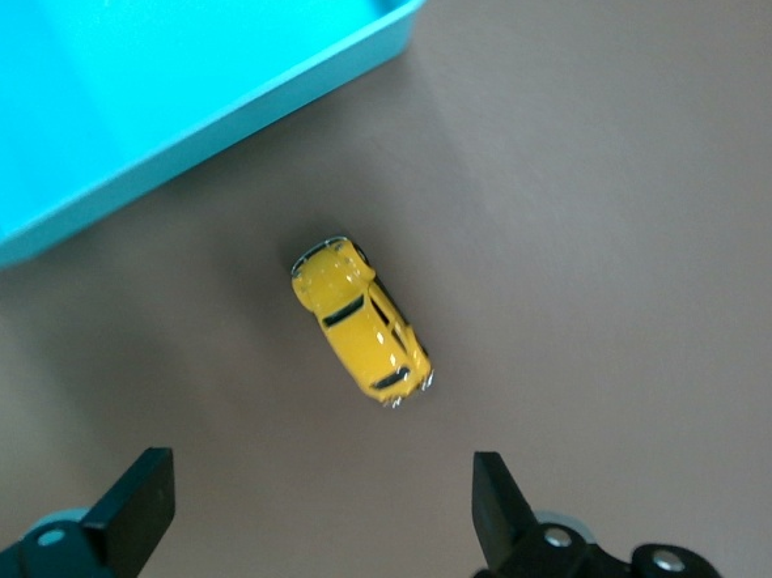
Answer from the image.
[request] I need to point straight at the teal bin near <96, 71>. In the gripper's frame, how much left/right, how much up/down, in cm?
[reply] It's 15.3 centimetres left and 17.3 centimetres up in the gripper's frame.
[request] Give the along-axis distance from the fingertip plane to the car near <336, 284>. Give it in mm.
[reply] Approx. 140 millimetres.
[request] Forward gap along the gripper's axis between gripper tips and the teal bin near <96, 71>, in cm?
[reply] It's 16.6 centimetres.
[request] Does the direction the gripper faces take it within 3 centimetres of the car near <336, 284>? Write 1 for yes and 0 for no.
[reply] 0
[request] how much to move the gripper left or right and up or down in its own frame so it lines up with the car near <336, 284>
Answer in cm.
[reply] Aligning the claw with the car near <336, 284> in gripper coordinates takes 0.2 centimetres left and 4.2 centimetres up.
